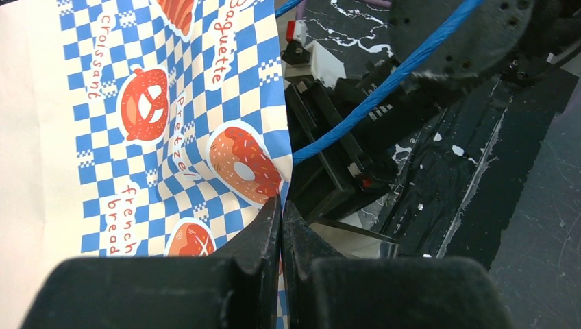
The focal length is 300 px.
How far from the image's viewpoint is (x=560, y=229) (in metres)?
0.339

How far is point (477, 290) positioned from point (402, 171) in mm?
358

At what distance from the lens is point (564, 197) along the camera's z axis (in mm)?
349

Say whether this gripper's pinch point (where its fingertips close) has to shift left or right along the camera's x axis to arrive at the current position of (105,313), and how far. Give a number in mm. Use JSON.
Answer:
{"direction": "left", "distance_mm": 17}

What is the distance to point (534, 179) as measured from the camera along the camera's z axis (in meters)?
0.356

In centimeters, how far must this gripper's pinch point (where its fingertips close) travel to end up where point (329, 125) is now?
10.0

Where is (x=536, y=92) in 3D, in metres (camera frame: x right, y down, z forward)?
(0.332, -0.099, 0.387)

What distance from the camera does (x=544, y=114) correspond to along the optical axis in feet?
1.241

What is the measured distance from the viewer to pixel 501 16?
12.3cm

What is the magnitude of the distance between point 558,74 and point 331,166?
15.83 inches

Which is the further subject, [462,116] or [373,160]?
[462,116]

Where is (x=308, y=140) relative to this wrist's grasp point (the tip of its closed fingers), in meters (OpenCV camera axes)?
(0.020, -0.040, 0.079)

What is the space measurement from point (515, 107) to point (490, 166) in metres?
0.093

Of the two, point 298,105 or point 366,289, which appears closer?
point 366,289

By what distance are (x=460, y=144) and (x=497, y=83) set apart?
4.32 inches

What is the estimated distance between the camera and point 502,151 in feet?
1.203

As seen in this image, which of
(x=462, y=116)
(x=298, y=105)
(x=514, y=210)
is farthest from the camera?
(x=462, y=116)

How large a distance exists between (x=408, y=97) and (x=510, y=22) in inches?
3.27

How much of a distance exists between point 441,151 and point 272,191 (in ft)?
1.011

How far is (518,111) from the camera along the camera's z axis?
1.250 ft

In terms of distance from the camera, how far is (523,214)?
34.5 centimetres

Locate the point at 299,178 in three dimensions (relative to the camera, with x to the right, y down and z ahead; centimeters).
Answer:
(1.1, 0.9, 23.5)

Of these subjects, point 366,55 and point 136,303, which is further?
point 366,55

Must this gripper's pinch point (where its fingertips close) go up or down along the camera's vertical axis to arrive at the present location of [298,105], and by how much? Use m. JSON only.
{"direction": "up", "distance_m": 0.067}

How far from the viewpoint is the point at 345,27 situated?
0.430 metres

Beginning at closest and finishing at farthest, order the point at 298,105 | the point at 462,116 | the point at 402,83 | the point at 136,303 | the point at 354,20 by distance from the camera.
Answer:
the point at 136,303
the point at 402,83
the point at 298,105
the point at 462,116
the point at 354,20

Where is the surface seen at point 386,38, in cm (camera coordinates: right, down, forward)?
(14.5, -18.4, 42.1)
